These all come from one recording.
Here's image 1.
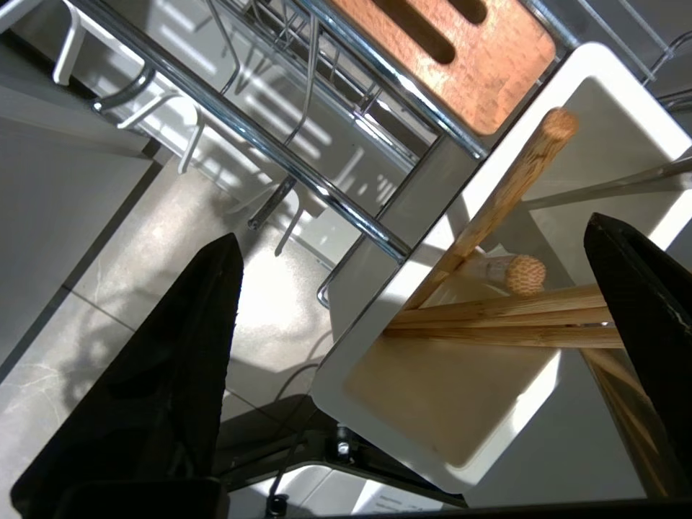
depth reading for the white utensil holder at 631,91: 15cm.
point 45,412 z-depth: 76cm.
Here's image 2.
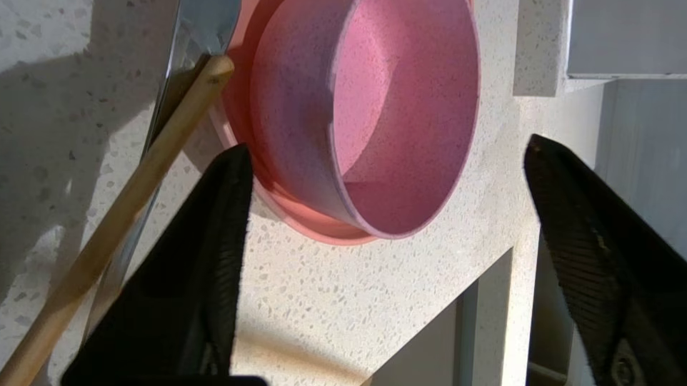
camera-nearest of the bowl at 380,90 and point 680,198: The bowl at 380,90.
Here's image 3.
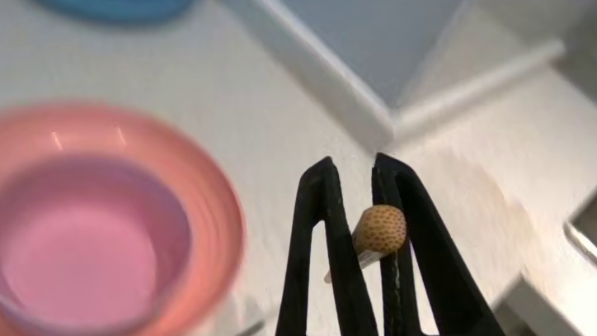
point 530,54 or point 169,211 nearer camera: Point 169,211.
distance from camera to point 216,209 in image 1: 72cm.
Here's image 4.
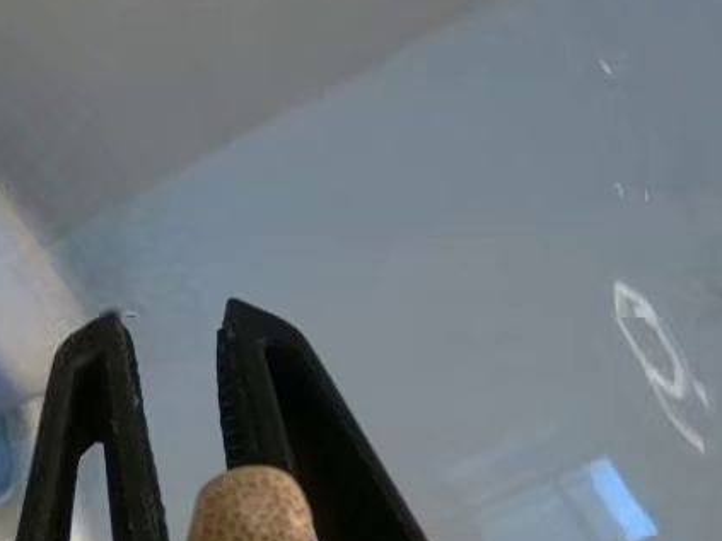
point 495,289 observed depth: 56cm.
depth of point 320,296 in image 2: 25cm.
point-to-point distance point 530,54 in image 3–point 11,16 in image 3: 59cm.
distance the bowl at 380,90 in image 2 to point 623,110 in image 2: 88cm.
